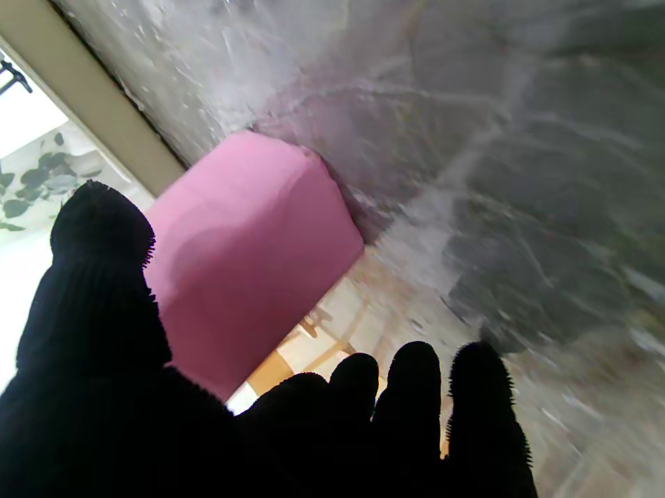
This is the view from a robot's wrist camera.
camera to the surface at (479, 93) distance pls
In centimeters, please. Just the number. 6.9
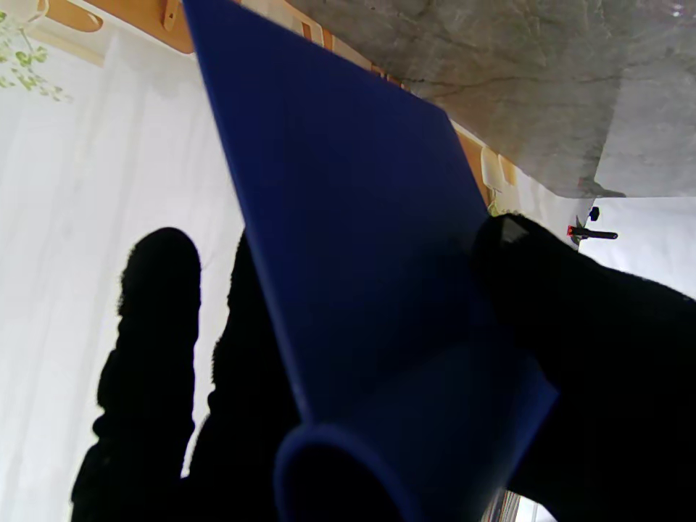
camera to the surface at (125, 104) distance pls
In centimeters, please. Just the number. 29.9
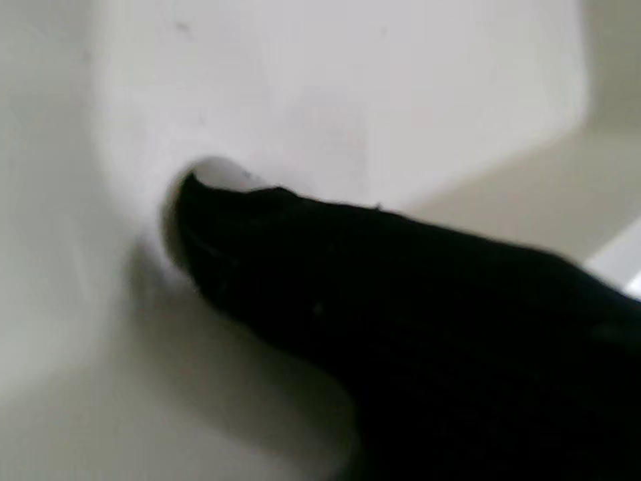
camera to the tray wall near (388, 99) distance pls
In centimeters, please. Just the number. 15.0
